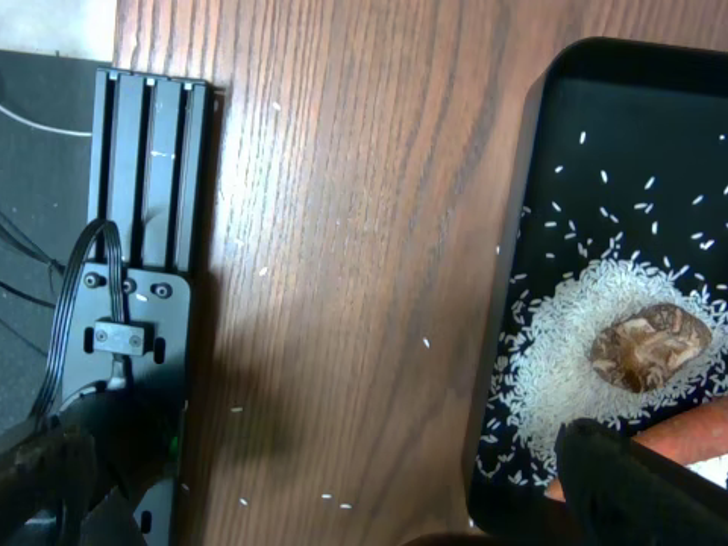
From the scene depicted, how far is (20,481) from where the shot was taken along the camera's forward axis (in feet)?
0.224

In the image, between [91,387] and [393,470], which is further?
[393,470]

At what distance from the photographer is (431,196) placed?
0.951 ft

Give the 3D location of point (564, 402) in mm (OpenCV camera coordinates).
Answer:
(124, 80, 313)

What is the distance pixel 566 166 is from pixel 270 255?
17.7 cm

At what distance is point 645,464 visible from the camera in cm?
7.9

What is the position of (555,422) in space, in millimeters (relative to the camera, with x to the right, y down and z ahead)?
(119, 93, 316)

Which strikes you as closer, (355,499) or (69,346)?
(69,346)

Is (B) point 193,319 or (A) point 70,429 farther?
(B) point 193,319

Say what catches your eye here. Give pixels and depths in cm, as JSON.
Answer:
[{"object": "black tray", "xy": [687, 122], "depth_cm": 28.7}]

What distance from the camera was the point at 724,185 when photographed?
295mm

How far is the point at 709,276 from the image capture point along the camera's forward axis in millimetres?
304

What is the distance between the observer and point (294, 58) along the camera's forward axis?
10.68 inches

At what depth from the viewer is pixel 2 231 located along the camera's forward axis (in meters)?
0.764

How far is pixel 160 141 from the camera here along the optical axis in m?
0.257

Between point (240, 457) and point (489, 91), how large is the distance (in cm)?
26.9

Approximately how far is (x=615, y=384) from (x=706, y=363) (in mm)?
68

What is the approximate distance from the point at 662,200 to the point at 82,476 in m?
0.314
